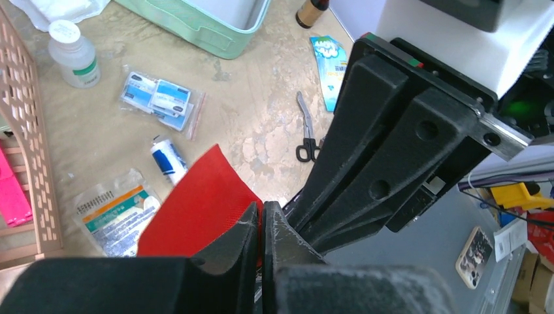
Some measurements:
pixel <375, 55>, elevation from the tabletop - 0.363 metres
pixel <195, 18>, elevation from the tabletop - 0.070 metres
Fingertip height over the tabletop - 0.299 metres
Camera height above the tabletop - 0.436 metres
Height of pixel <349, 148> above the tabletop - 0.340 metres
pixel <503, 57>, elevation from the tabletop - 0.395 metres
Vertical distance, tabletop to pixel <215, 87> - 0.000 metres
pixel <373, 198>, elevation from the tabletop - 0.342 metres
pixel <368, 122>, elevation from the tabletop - 0.353 metres
